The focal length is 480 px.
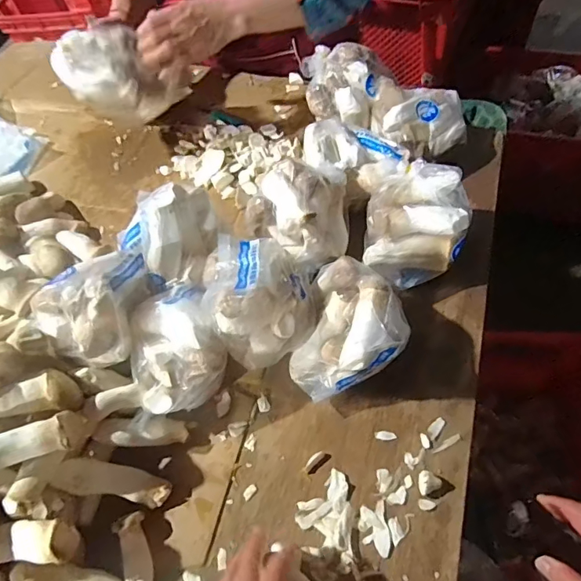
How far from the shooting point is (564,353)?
3.639 feet

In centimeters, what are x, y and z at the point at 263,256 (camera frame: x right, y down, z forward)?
(-2.9, -3.9, 57.8)

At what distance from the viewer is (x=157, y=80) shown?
0.75 metres

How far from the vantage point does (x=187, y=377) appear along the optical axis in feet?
1.80

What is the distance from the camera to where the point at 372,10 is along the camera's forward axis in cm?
125.2

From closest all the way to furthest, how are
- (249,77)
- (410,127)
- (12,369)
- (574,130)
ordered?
(12,369) < (410,127) < (249,77) < (574,130)

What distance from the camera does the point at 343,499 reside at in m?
0.52

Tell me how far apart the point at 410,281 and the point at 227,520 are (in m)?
0.37

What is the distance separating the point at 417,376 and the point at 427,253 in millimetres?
161

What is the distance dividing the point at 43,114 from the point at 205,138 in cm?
34.1

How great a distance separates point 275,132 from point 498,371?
86.6 centimetres

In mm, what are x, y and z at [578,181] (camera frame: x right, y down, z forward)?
(831, -313, 1298)

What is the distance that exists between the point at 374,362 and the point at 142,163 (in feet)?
1.86

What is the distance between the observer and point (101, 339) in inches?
21.50

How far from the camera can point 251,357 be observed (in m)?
0.56

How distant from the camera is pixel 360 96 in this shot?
2.465ft

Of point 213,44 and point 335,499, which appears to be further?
point 213,44

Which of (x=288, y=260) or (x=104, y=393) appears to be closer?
(x=104, y=393)

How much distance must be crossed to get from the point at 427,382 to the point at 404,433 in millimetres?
74

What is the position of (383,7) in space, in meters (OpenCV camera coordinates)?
(0.239, -0.713, 1.213)

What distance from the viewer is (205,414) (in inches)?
23.75

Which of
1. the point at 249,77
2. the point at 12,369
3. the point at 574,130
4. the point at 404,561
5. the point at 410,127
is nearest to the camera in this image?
the point at 404,561

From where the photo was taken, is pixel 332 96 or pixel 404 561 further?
pixel 332 96
